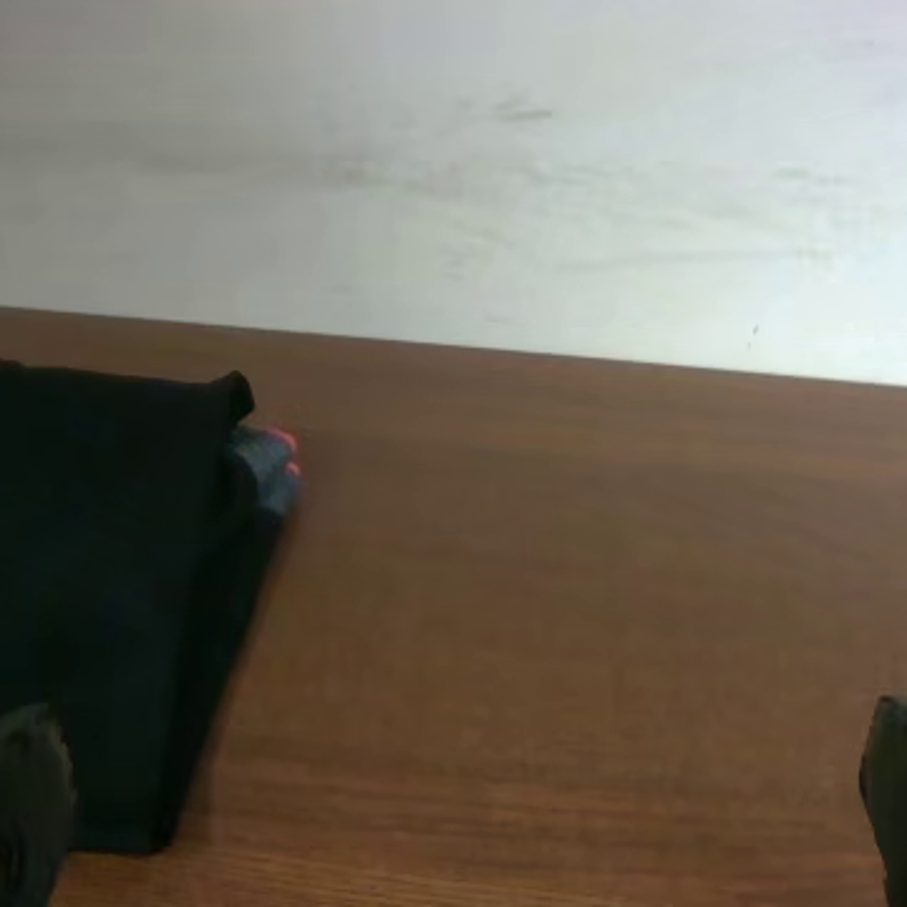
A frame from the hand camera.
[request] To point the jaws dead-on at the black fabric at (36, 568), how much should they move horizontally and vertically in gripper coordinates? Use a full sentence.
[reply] Aligning the claw with the black fabric at (36, 568) in the gripper frame takes 6.9in to the left and 4.3in down.
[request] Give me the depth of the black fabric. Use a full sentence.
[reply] In this image, the depth of the black fabric is roughly 12.7in.
